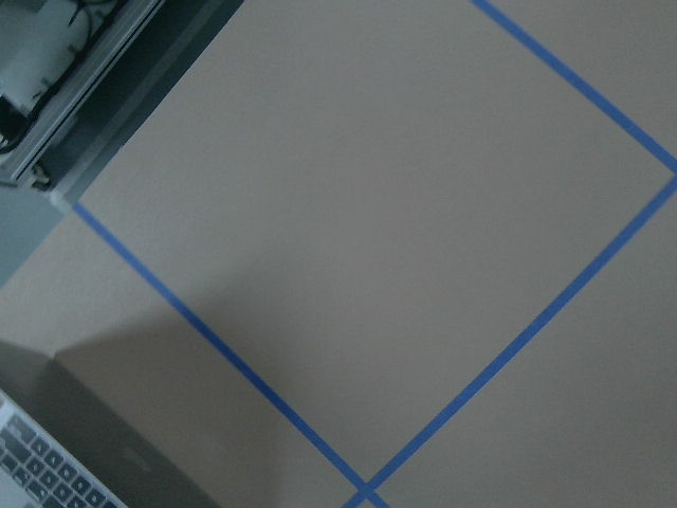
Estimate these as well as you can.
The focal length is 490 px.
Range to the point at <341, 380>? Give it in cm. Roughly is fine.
Roughly 46 cm
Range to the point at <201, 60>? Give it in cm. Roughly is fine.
Roughly 47 cm
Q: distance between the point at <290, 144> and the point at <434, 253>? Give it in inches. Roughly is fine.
Roughly 7 in
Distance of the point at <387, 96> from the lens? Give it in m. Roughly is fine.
Roughly 0.45 m
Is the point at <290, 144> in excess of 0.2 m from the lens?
Yes
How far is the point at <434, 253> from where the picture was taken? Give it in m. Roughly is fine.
Roughly 0.45 m
